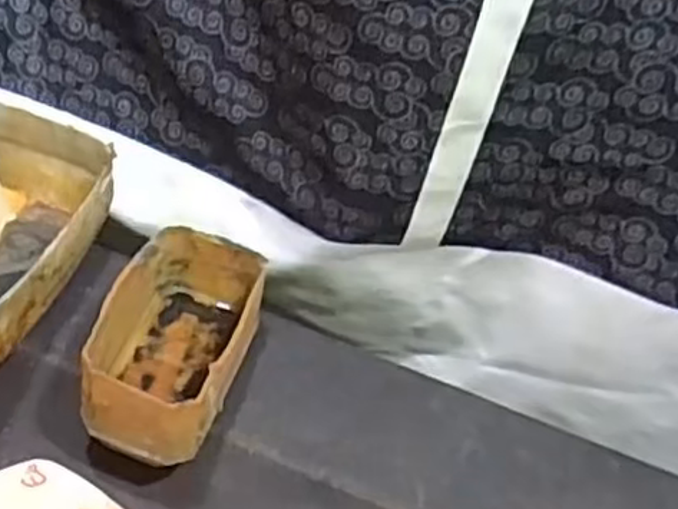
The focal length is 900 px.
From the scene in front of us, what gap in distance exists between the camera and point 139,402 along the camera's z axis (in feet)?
1.437

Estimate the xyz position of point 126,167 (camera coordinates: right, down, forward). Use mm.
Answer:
(-194, -80, 810)

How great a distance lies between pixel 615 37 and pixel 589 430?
350 mm

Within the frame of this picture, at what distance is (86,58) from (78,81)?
0.064 feet

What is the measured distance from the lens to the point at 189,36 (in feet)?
2.200

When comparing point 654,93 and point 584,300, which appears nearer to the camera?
point 654,93

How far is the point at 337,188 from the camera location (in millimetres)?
674

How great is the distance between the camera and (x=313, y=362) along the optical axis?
0.550 m

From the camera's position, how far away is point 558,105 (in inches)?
25.07

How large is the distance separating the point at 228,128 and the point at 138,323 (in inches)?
8.59

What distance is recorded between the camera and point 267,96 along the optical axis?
0.670m

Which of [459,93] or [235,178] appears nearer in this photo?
[459,93]

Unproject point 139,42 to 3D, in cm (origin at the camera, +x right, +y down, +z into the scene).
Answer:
(-15.4, -16.2, 69.0)

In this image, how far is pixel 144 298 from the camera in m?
0.520

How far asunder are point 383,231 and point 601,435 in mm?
280

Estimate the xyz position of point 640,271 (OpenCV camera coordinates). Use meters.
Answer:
(0.213, 0.015, 0.710)

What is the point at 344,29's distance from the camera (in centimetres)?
60.0

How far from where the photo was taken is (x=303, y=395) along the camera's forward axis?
0.530 metres

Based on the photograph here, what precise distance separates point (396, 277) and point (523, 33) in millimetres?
223

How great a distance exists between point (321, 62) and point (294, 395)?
0.229 metres
